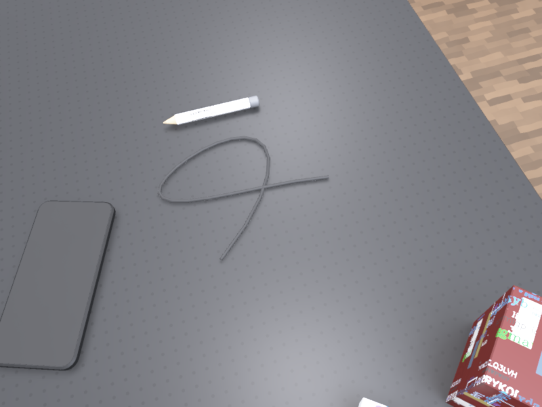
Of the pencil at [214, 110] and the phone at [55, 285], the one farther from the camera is the pencil.
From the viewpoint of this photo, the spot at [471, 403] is 321 mm away.
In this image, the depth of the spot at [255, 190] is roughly 447 mm.
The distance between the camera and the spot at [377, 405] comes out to 326 mm.
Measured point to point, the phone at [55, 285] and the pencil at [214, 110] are 219 mm apart.
